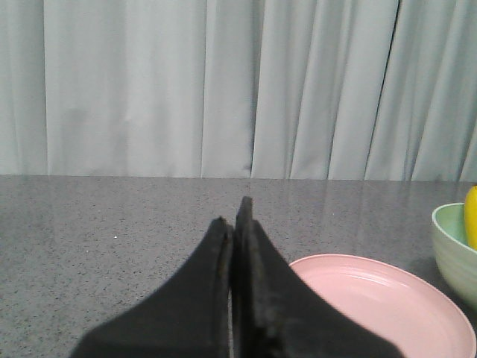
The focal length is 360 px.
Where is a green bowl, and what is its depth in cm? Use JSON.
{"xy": [456, 259], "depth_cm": 38.8}
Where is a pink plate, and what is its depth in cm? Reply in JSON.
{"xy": [390, 301], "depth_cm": 42.4}
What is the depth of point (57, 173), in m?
0.77
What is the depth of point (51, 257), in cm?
47.7
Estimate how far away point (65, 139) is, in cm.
75.0
